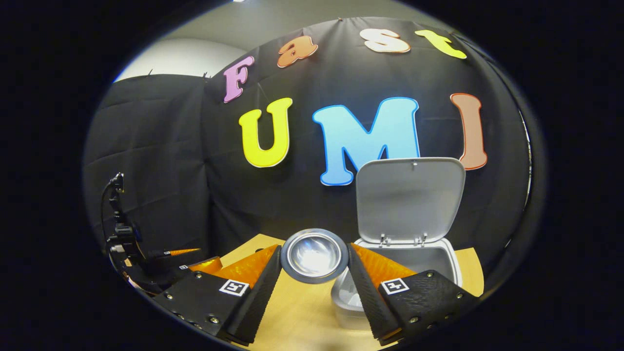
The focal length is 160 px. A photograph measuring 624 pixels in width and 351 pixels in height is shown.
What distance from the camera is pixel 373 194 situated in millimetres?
232

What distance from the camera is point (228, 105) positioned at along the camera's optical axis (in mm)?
645

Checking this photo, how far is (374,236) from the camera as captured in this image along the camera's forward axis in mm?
262

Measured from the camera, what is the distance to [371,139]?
0.417 metres

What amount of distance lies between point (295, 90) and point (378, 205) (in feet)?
1.715

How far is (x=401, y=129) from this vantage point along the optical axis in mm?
372

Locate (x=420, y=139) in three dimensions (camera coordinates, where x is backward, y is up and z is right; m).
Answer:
(-0.361, 0.134, 0.312)

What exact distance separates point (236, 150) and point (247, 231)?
0.500m

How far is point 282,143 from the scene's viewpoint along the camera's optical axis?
1.784 ft

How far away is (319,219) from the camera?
0.571 meters

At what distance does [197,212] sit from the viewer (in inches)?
29.27

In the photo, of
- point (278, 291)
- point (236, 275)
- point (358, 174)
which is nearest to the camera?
point (236, 275)

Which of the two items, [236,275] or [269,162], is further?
[269,162]

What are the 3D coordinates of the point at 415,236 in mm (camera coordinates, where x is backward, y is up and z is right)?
(-227, -119, 190)

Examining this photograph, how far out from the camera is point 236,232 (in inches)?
32.54

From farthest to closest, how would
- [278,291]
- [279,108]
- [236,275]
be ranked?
[279,108] > [278,291] > [236,275]

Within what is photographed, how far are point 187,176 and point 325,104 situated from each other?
84.7cm

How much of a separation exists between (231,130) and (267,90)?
281 mm

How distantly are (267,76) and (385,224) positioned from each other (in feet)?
2.450

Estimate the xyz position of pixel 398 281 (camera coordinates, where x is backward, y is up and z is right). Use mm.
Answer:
(-63, -68, 51)

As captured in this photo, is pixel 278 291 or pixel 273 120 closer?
pixel 278 291

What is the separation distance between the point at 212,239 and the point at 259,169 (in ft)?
2.368

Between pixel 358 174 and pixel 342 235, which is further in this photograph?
pixel 342 235
